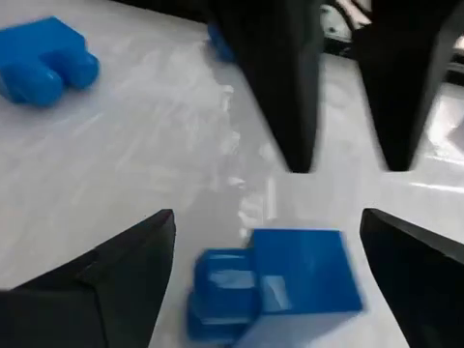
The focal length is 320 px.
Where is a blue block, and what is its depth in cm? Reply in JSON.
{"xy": [33, 58], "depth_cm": 20.8}
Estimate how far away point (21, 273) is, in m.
0.149
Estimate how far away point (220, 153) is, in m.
0.228
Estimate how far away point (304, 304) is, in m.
0.110
